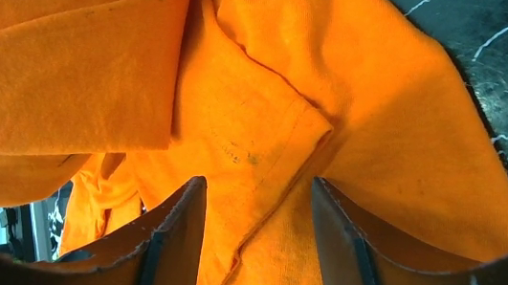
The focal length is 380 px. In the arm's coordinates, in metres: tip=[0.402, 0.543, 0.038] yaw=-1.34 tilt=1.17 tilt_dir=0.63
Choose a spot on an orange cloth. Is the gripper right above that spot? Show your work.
Orange cloth: at (164, 34)
Where the gripper would land: (270, 183)
Offset right in the picture ≈ -0.041 m
Offset up in the picture ≈ 0.068 m
Picture right, in the arm's axes = (cos(yaw), sin(yaw)) = (cos(-1.34), sin(-1.34)) = (0.229, -0.973)
Picture up, in the arm's axes = (-sin(yaw), cos(yaw)) = (0.973, 0.229)
Move = offset right * picture right + offset up * picture up = -0.041 * (0.229, -0.973) + 0.068 * (0.973, 0.229) = (0.057, 0.055) m
Target = tip + move = (0.402, 0.543) + (0.057, 0.055) = (0.459, 0.598) m
Distance to move = sqrt(0.057^2 + 0.055^2) = 0.079 m
Lined up (within 0.02 m)? 0.079 >= 0.02, so no
